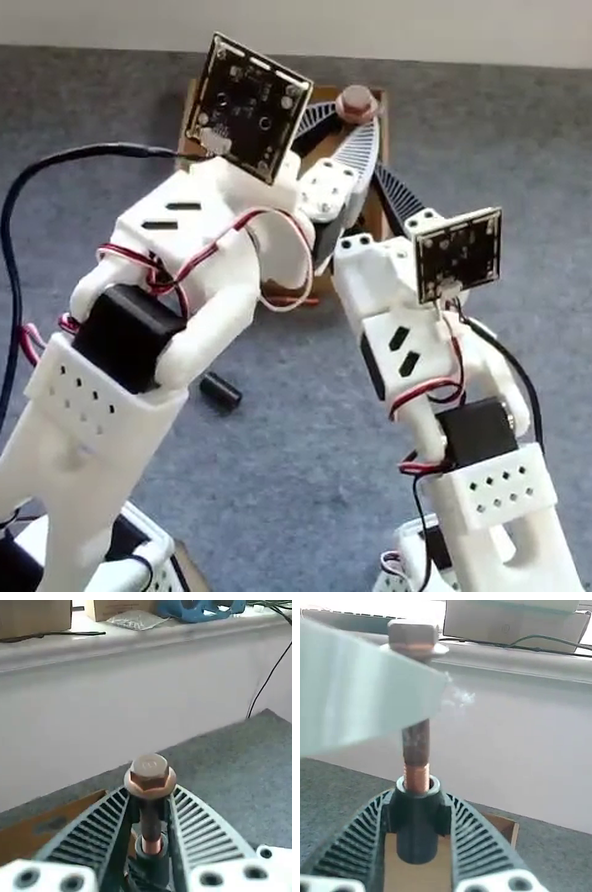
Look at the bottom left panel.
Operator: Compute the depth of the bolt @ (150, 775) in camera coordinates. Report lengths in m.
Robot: ~0.113 metres
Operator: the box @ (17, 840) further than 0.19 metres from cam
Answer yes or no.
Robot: yes
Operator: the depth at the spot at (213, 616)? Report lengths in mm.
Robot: ~474 millimetres
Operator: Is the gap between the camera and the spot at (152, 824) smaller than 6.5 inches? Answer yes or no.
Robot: yes
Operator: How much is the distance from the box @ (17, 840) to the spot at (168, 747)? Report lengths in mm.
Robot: ~354 millimetres
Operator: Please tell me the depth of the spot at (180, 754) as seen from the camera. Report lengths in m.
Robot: ~0.602 metres
